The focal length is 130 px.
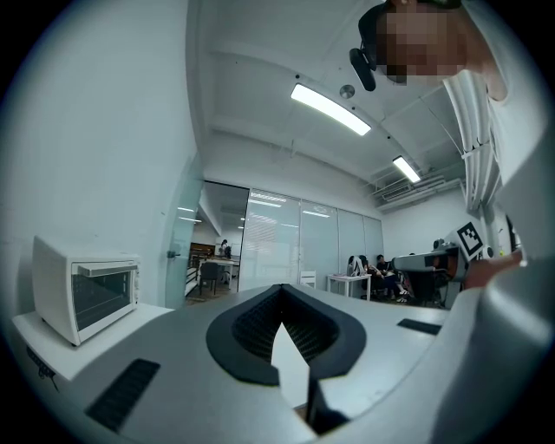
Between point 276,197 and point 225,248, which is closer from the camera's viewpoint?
point 276,197

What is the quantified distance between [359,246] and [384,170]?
7.557ft

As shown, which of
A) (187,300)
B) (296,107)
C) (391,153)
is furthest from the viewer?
(391,153)

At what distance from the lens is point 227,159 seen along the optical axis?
2468mm

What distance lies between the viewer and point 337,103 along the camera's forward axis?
47.18 inches

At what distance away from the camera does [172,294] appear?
3.797 ft

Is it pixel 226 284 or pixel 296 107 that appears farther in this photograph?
pixel 226 284

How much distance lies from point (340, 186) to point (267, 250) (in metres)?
2.686

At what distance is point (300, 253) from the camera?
261.0 cm

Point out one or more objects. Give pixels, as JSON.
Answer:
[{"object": "white toaster oven", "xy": [88, 295]}]

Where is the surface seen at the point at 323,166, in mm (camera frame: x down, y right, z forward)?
(-1514, 1233, 3410)

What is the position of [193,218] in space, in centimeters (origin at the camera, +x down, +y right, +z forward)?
(-3.2, -141.6, 193.5)

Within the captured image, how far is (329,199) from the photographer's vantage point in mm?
3198

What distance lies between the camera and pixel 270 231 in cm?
249.0

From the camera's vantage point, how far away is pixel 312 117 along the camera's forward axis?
201.5 centimetres

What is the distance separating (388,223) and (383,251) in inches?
38.13

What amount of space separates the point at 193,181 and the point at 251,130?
5.084 feet

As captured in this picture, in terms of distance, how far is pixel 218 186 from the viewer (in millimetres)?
2760
